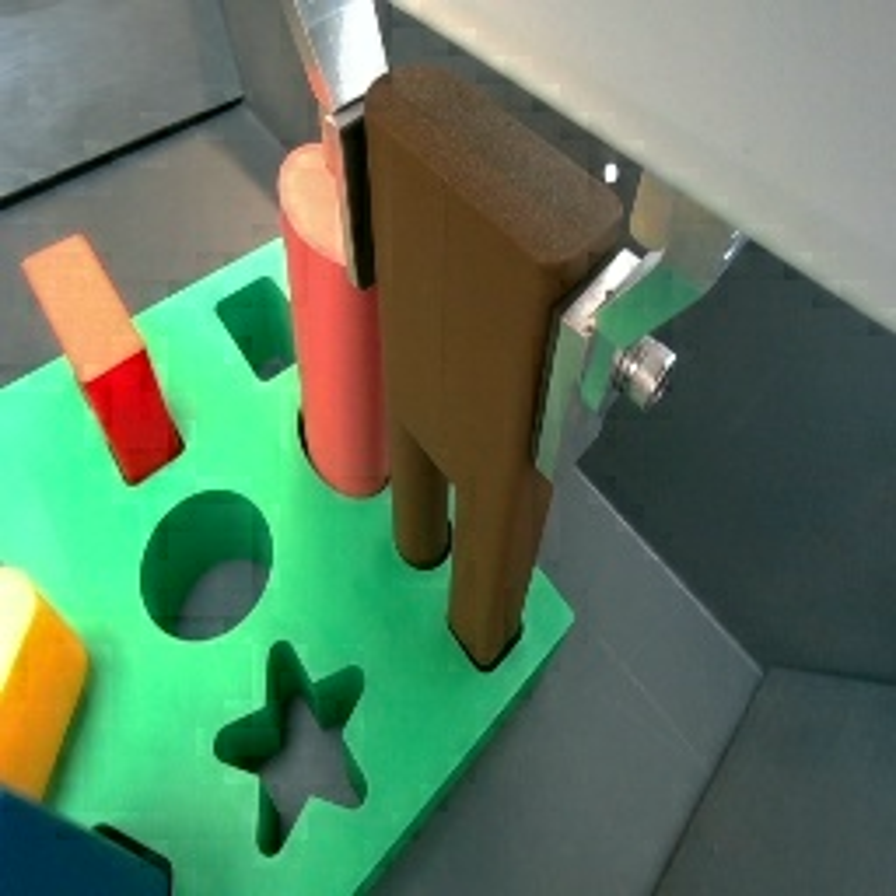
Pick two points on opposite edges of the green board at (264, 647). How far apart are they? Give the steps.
Physical span ~ 23.1 cm
Endpoints: (43, 368), (411, 832)
Span in the image = sqrt((411 - 43)**2 + (832 - 368)**2) = 592 px
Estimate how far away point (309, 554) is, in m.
0.230
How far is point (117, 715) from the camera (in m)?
0.193
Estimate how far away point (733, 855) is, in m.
0.219
